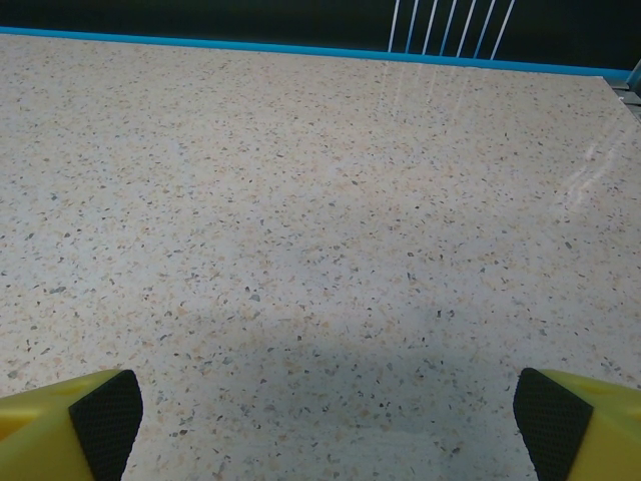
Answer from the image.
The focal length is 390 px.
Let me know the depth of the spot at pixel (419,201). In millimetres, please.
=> 253
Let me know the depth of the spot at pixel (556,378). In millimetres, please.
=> 81
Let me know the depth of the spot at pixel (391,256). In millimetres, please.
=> 224
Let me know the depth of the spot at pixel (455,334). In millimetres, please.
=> 194
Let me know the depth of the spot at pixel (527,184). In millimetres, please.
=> 270
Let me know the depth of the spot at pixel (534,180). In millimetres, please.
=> 273
